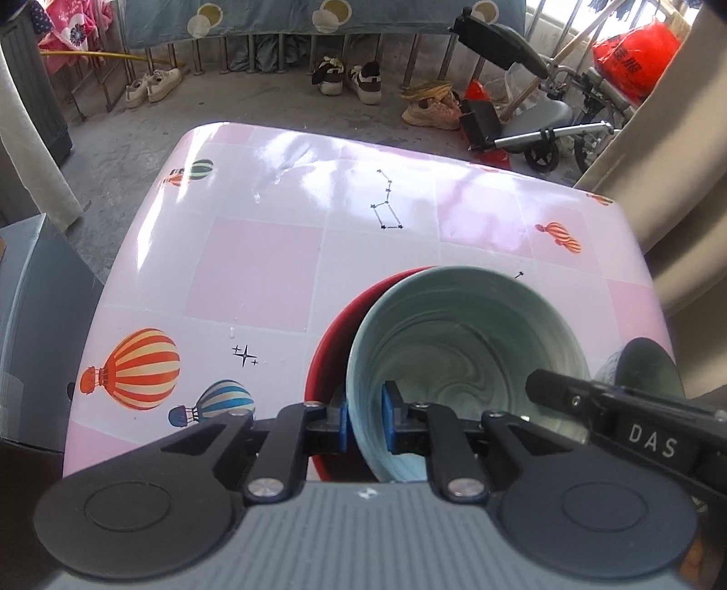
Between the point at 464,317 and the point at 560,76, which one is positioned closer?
the point at 464,317

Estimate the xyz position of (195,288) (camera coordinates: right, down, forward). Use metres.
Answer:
(-0.134, -0.016, 0.246)

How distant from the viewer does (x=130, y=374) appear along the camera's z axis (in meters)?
0.207

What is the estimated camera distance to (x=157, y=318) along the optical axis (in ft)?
0.754

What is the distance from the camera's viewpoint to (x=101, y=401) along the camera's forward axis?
19.3 centimetres

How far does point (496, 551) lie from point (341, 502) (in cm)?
2.9

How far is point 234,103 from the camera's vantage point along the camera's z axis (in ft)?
3.811

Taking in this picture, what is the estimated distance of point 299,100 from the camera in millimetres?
1202

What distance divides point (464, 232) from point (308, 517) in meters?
0.302

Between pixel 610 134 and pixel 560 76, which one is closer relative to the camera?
pixel 610 134

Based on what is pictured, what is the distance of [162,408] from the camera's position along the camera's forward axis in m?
0.202

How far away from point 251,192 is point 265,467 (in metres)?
0.286

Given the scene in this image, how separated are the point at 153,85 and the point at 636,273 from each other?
1.838m

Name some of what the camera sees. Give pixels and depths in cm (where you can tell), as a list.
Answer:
- red plate (331,344)
- grey box (41,317)
- pink checked table (258,272): 26.0 cm
- dark green bowl (649,368): 21.0 cm
- pale pillar (672,181)
- grey-green marbled bowl (463,344): 17.1 cm

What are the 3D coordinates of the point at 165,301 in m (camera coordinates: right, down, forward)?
(-0.158, -0.006, 0.237)

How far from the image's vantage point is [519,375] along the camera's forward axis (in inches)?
6.48

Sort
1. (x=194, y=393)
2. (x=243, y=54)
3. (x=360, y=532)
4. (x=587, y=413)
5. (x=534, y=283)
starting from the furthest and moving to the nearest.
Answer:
(x=243, y=54)
(x=534, y=283)
(x=194, y=393)
(x=587, y=413)
(x=360, y=532)

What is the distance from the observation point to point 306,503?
54mm
